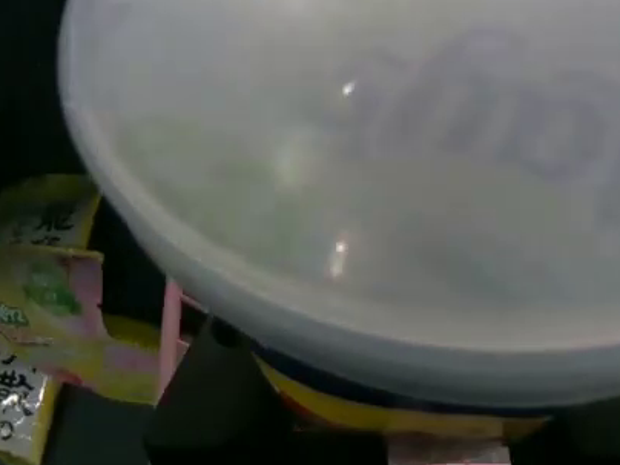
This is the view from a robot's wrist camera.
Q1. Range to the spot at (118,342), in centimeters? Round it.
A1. That's 29cm.

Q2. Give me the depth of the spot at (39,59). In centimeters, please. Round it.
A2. The camera is 42cm from the spot at (39,59).

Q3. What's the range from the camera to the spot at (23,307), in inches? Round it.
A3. 12in.

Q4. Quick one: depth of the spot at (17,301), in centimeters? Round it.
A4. I'd say 30cm.

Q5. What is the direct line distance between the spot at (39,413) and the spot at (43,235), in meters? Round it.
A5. That's roughly 0.17m.

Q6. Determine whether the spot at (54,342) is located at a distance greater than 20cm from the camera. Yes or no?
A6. Yes

